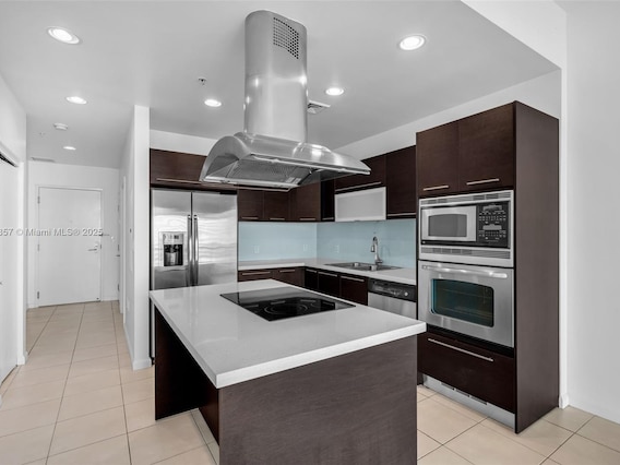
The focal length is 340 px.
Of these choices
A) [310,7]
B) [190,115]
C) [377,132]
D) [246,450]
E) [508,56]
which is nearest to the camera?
[246,450]

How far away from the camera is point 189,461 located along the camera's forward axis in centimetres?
202

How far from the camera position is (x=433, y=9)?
1874 millimetres

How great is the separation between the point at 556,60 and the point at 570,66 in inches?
6.7

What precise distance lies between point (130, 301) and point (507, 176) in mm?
3757

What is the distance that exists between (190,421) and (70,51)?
265cm

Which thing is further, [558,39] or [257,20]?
[558,39]

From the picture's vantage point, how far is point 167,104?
10.7ft

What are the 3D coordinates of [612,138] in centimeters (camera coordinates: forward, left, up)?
(232, -206, 64)

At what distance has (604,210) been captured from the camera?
2374 millimetres

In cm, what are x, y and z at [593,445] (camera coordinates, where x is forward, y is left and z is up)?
(210, -173, -131)

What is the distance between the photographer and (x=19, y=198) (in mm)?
3526

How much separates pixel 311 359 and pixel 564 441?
6.59ft

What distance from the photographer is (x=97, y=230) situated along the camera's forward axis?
6.23 meters

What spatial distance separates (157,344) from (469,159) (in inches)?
100

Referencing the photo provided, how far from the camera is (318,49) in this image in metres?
2.30

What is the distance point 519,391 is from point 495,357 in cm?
23

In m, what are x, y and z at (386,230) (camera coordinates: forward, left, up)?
(4.24, -0.95, 0.02)

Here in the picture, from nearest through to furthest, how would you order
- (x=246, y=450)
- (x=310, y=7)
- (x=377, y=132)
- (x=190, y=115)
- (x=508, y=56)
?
1. (x=246, y=450)
2. (x=310, y=7)
3. (x=508, y=56)
4. (x=190, y=115)
5. (x=377, y=132)

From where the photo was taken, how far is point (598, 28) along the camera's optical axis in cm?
240

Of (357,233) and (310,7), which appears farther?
(357,233)

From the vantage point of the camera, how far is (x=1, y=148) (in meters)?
2.82

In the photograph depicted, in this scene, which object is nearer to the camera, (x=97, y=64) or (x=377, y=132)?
(x=97, y=64)
